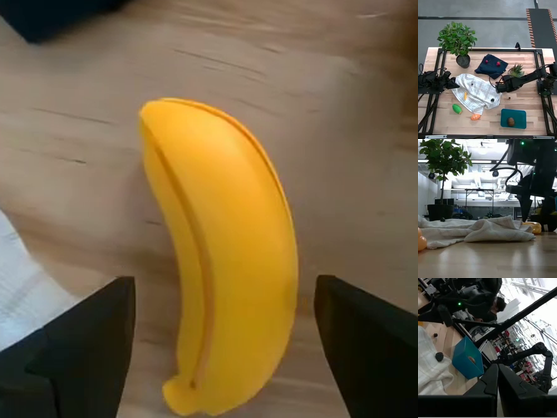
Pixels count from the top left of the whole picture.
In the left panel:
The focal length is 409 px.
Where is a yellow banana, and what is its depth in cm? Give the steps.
Pixel: (225, 252)
Edge pixels: (211, 107), (237, 405)
Span in pixels = sqrt((237 - 211)^2 + (405 - 107)^2) = 299 px
Physical span: about 8.6 cm
Depth = focal length * physical span / span in pixels = 409 * 8.6 / 299 = 11.8 cm
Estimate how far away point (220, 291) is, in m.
0.11
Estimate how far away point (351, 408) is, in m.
0.09
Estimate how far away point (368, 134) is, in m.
0.14
